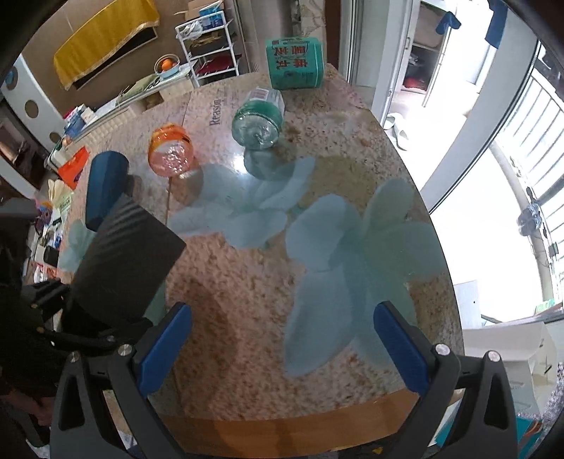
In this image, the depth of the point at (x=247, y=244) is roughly 23 centimeters.
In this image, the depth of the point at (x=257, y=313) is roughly 20 centimeters.
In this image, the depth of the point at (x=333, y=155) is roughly 26 centimeters.
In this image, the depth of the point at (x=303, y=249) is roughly 22 centimeters.
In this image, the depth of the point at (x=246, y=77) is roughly 37 centimeters.
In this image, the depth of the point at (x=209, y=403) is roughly 17 centimeters.
